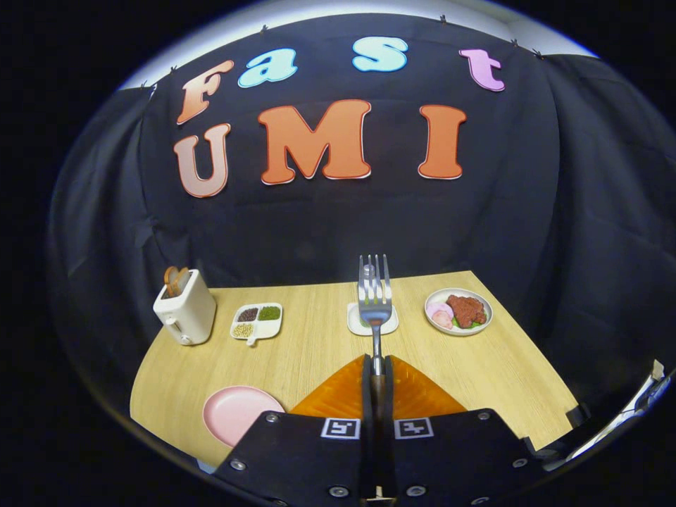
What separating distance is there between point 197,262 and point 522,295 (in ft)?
5.263

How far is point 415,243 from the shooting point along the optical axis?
31.78 inches

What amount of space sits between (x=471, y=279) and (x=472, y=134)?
0.590 meters

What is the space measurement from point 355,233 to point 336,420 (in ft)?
2.515

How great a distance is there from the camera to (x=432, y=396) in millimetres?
78

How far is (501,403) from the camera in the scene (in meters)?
0.275

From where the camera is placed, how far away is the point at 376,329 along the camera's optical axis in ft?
0.489

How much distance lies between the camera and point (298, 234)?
0.839 m

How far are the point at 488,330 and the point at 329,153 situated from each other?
29.86 inches

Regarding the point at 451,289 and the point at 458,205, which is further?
the point at 458,205

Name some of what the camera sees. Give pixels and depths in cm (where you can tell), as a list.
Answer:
- fork [374,299]
- wooden table [316,352]: 52.8 cm

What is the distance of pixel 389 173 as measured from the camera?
0.686 metres

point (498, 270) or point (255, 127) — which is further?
point (498, 270)

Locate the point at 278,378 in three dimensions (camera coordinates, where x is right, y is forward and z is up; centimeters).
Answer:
(-15.4, 45.6, -32.9)

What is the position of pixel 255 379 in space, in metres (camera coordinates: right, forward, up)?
(-0.214, 0.454, -0.337)

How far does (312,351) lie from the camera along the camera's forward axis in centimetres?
53.3

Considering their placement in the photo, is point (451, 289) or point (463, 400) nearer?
point (463, 400)

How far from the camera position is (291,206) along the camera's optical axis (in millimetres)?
784
